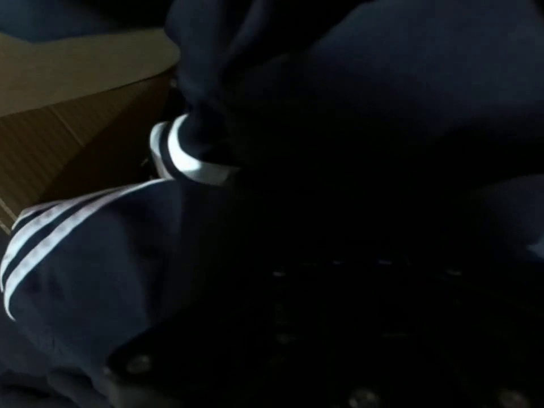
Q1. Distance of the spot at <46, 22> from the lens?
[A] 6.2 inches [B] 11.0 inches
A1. [A]

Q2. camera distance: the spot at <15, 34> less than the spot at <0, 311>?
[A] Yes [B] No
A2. [A]

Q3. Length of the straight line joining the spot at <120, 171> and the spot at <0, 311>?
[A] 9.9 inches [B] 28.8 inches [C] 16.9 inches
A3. [A]

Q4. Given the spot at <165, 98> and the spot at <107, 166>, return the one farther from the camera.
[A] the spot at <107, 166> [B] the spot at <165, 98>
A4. [B]

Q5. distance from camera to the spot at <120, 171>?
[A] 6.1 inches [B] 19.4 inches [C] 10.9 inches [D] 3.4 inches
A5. [C]

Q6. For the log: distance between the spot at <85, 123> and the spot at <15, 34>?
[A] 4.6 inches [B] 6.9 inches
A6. [A]

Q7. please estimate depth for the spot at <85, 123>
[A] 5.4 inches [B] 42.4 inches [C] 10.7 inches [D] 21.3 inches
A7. [C]

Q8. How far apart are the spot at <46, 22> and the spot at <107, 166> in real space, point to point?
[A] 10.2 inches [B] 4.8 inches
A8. [B]

